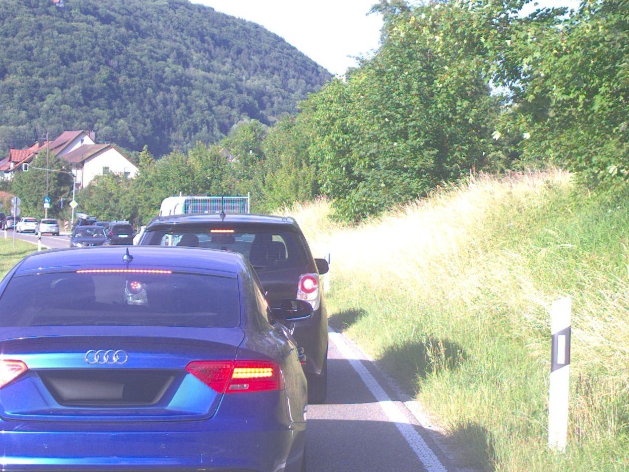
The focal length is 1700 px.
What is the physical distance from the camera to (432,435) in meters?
12.4

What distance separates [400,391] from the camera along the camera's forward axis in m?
15.8

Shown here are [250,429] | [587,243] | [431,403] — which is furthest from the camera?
[587,243]

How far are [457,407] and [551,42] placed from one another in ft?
39.5

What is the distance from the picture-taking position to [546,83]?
25.7 m

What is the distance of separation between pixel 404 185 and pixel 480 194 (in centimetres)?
937

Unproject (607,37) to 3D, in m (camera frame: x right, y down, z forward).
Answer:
(4.26, -2.87, 24.73)

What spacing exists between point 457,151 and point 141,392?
51561 millimetres

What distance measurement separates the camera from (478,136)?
2311 inches

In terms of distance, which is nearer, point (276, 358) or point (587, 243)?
point (276, 358)

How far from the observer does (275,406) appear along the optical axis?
762 cm

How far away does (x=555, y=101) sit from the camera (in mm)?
29660

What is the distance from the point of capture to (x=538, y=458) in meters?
10.3

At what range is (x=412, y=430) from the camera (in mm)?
12748

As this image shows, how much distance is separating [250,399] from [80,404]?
758 millimetres

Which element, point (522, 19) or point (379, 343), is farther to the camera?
point (522, 19)

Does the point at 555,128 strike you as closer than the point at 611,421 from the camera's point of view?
No

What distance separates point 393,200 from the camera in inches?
2339

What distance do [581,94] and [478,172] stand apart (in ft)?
108

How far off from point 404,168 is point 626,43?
3397 centimetres

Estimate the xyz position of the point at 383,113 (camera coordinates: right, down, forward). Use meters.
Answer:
(2.42, -4.24, 59.38)

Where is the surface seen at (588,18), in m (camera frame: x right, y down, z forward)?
(4.52, -3.57, 28.09)

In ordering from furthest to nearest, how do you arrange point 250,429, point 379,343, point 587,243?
point 587,243 > point 379,343 > point 250,429
